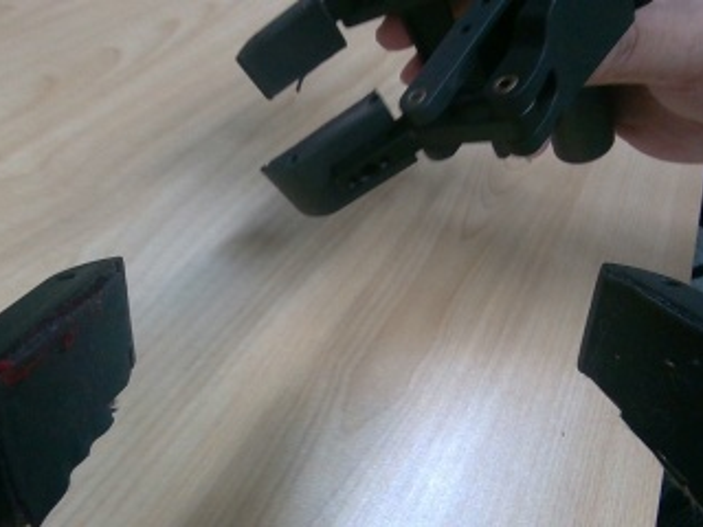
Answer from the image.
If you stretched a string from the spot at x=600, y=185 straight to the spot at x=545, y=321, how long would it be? Approx. 13.2 cm.
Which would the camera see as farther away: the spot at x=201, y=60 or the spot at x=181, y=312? The spot at x=201, y=60.
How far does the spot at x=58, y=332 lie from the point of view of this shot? Approx. 6.2 cm.
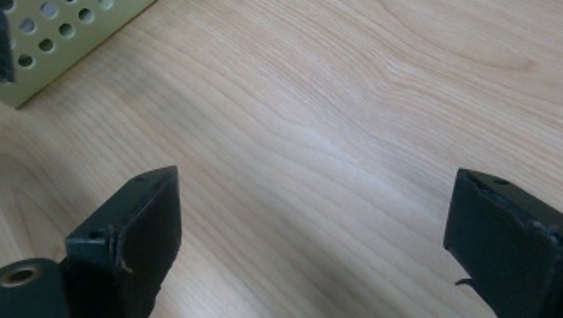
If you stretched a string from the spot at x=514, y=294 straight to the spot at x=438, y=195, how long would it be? Approx. 9.1 cm.
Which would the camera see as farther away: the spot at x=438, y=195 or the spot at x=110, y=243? The spot at x=438, y=195.
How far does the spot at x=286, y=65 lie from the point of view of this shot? Approx. 21.3 cm.
